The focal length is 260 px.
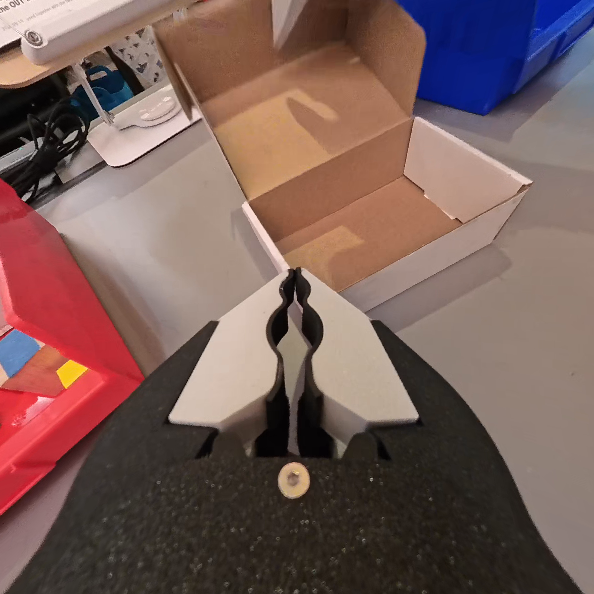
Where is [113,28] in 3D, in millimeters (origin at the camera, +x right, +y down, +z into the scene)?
(-190, -278, 274)

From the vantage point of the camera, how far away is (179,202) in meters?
0.30

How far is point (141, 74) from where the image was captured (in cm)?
182.5

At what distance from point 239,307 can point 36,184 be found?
1.547 ft

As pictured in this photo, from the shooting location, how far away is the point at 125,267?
0.27 m

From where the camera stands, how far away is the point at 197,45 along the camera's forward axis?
181 millimetres

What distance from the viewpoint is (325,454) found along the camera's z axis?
154mm

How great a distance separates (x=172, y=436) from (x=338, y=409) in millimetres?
40

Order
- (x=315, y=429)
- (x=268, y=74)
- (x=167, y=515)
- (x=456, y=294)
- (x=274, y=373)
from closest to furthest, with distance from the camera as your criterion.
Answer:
(x=167, y=515)
(x=274, y=373)
(x=315, y=429)
(x=456, y=294)
(x=268, y=74)

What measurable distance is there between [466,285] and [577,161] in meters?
0.16

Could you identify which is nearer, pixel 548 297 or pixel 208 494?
pixel 208 494

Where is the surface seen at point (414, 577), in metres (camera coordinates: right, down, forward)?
(0.018, 0.042, 0.039)

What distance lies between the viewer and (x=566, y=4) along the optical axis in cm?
30.0

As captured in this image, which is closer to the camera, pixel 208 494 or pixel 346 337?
pixel 208 494

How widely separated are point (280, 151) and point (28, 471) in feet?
0.83

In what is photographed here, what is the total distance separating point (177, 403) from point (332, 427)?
0.04 metres

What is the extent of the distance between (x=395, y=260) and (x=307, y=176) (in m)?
0.09

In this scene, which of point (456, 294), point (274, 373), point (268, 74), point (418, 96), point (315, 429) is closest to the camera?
point (274, 373)

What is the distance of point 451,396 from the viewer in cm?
6.9

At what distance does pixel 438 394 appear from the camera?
0.07 metres

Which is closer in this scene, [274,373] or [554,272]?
[274,373]

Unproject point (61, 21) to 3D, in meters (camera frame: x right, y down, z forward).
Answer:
(-0.219, -0.256, 0.246)

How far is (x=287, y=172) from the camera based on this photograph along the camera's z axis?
20.3 cm
